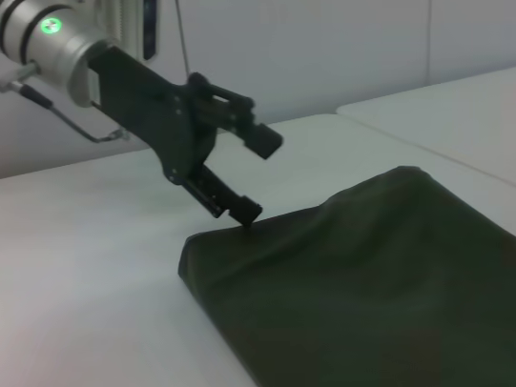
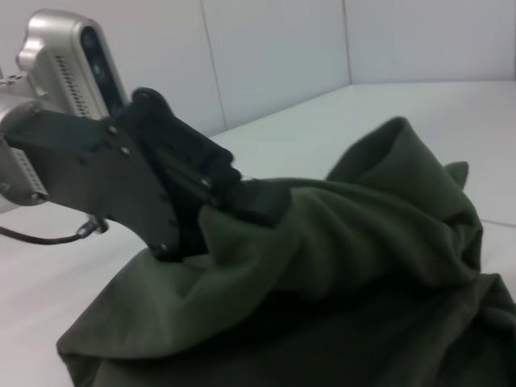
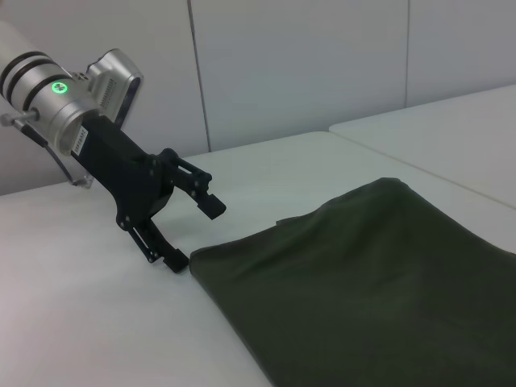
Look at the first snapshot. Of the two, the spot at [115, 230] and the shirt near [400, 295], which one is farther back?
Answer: spot at [115, 230]
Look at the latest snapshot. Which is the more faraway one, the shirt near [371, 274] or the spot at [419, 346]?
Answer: shirt near [371, 274]
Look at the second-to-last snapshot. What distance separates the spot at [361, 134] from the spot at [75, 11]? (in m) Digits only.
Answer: 0.494
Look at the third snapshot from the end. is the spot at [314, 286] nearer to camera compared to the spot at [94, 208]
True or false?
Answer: true
